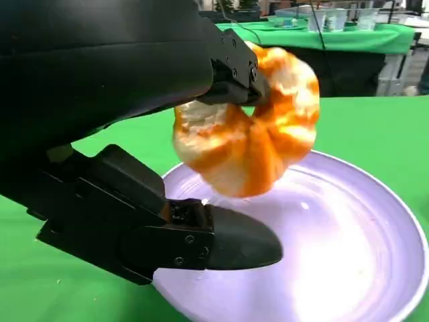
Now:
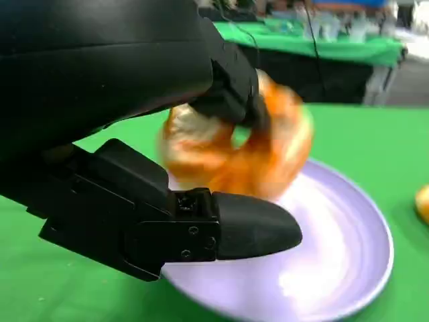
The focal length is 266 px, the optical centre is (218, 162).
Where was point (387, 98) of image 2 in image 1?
[402, 87]
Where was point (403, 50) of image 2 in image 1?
[416, 35]
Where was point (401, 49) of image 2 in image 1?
[414, 34]
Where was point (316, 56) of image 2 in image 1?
[322, 47]
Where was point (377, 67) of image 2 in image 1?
[389, 55]
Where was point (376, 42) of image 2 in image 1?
[385, 29]
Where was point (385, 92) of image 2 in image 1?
[399, 80]
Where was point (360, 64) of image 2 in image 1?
[371, 53]
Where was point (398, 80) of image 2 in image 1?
[412, 67]
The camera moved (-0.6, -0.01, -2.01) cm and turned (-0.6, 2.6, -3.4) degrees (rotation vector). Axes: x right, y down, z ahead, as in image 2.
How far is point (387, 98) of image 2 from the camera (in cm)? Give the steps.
In image 1: (402, 87)
Lens distortion: small
Corrected for the turn = (402, 87) rotated by (0.6, -2.6, 3.4) degrees = (389, 97)
Shift in x = 389 − 387 = 2 px, too small to triangulate
Estimated depth ≈ 88.2 cm
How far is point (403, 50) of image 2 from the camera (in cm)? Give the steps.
In image 1: (416, 35)
Lens distortion: small
Corrected for the turn = (416, 35) rotated by (0.6, -2.6, 3.4) degrees = (406, 47)
Shift in x = 406 − 403 = 3 px, too small to triangulate
Estimated depth ≈ 82.1 cm
